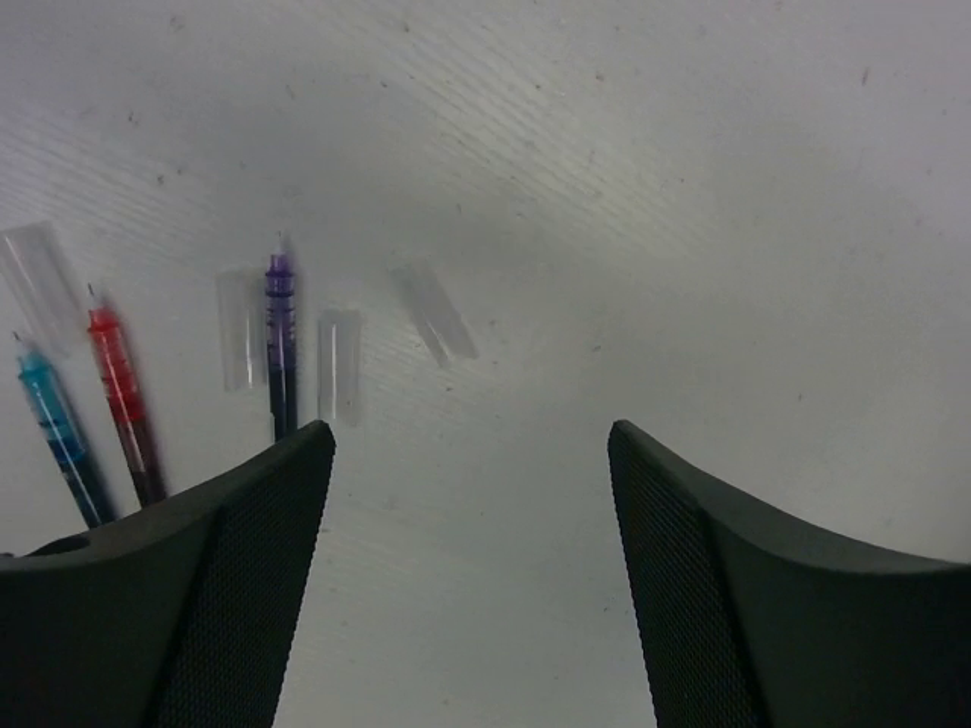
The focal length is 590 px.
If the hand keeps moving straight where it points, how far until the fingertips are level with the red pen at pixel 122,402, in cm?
4.7 centimetres
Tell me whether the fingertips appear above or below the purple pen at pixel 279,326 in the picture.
below
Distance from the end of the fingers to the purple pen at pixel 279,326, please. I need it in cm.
9.6 centimetres
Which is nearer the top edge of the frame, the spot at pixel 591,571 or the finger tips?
the finger tips
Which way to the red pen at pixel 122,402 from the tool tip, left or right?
left
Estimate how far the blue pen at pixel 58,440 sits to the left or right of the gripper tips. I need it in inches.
left: 5.7 inches
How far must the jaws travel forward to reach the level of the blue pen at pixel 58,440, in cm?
3.8 centimetres
